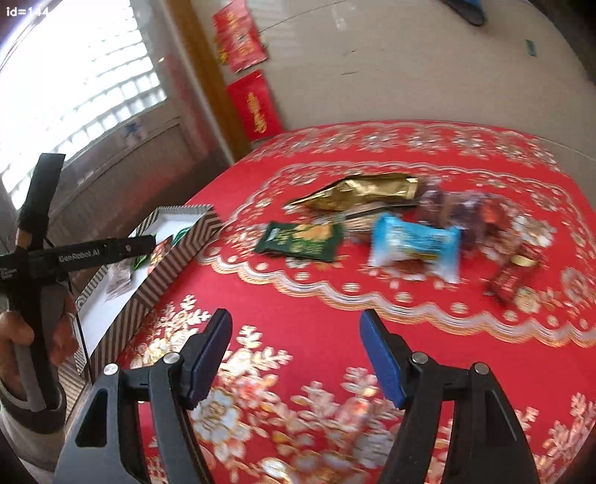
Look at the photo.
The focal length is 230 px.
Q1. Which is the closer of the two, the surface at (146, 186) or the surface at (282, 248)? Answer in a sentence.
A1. The surface at (282, 248) sits closer.

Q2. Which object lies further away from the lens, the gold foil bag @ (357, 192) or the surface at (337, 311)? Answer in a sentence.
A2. The gold foil bag @ (357, 192) is more distant.

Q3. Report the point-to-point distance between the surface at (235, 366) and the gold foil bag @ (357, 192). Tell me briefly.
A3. Around 22.3 cm, point to point.

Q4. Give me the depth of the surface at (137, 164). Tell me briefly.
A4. Maybe 54.5 cm.

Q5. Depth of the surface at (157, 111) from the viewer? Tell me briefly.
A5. 54.3 cm.

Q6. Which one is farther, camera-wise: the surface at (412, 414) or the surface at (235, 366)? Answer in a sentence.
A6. That would be the surface at (235, 366).

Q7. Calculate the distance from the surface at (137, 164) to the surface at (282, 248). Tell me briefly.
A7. approx 61.6 cm

